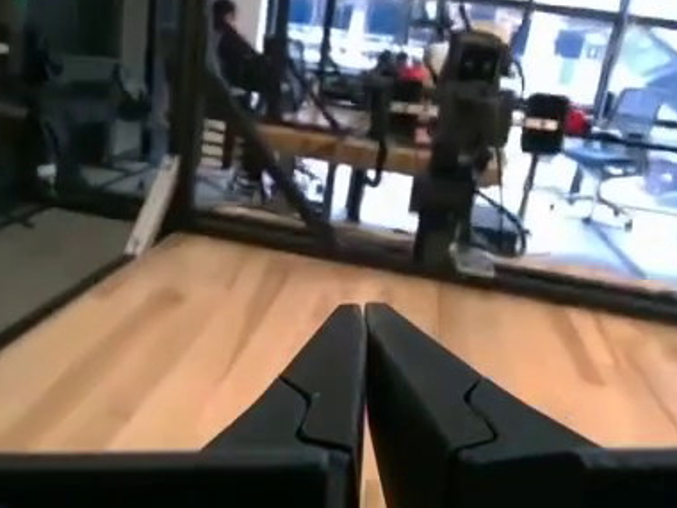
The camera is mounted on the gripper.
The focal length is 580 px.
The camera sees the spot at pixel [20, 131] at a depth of 32 in.
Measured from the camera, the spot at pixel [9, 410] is 16 in away.
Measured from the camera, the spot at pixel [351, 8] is 156 in away.
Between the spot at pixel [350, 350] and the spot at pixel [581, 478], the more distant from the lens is the spot at pixel [350, 350].
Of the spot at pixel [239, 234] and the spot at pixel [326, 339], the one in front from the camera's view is the spot at pixel [326, 339].
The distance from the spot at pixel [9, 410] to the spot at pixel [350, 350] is 17 in.
